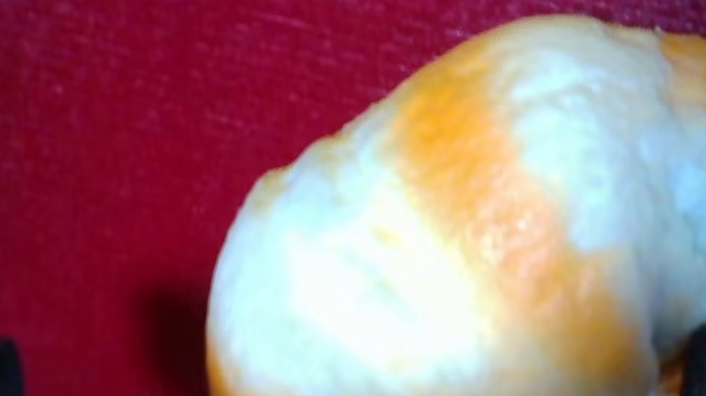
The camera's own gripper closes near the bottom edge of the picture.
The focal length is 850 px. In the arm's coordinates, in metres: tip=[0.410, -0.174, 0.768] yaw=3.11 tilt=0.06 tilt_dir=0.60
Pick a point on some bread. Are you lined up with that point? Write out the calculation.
Bread: pixel (457, 298)
Spot straight below the gripper: (342, 386)
Gap right in the picture ≈ 0.012 m
Gap up in the picture ≈ 0.023 m
Picture right, in the arm's axes = (cos(yaw), sin(yaw)) = (cos(3.11), sin(3.11)) = (-1.000, 0.032)
Picture up, in the arm's axes = (-sin(yaw), cos(yaw)) = (-0.032, -1.000)
Move = gap right * picture right + gap up * picture up = 0.012 * (-1.000, 0.032) + 0.023 * (-0.032, -1.000) = (-0.013, -0.023) m
Target = tip + move = (0.410, -0.174) + (-0.013, -0.023) = (0.397, -0.197) m
Distance to move = sqrt((-0.013)^2 + (-0.023)^2) = 0.026 m
Lined up (within 0.02 m)? 0.026 >= 0.02, so no
